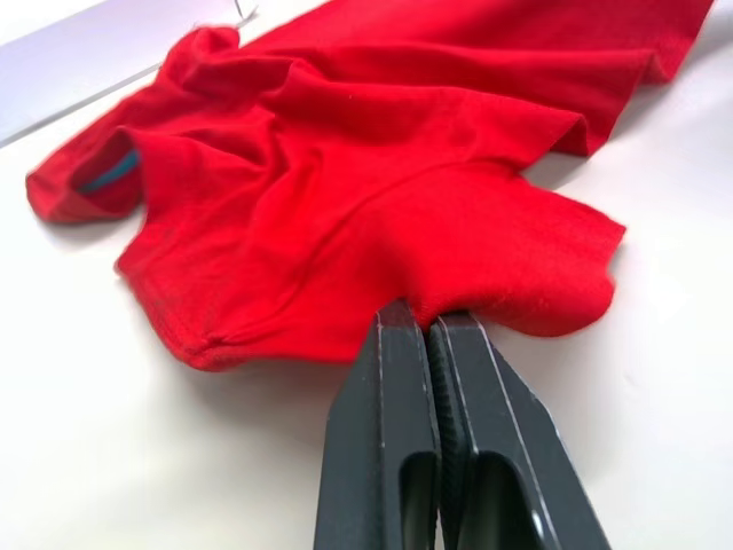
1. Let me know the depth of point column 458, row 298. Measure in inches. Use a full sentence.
Seen from the camera, point column 458, row 298 lies at a depth of 3.3 inches.
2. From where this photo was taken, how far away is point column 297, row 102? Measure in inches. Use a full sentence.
Point column 297, row 102 lies at roughly 8.0 inches from the camera.
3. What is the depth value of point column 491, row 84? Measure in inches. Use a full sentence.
In this image, the depth of point column 491, row 84 is roughly 7.2 inches.
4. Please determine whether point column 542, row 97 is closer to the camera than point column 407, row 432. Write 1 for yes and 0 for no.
0
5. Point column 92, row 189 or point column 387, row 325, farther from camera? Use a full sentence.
Looking at point column 92, row 189 and point column 387, row 325, the one further back is point column 92, row 189.
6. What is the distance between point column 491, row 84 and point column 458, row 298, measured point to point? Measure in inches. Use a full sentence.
The distance from point column 491, row 84 to point column 458, row 298 is 5.3 inches.
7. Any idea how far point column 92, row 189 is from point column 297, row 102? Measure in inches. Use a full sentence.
The segment joining point column 92, row 189 and point column 297, row 102 has a length of 4.6 inches.
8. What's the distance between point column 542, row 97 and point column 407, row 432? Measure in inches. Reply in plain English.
Straight-line distance, point column 542, row 97 to point column 407, row 432: 6.5 inches.
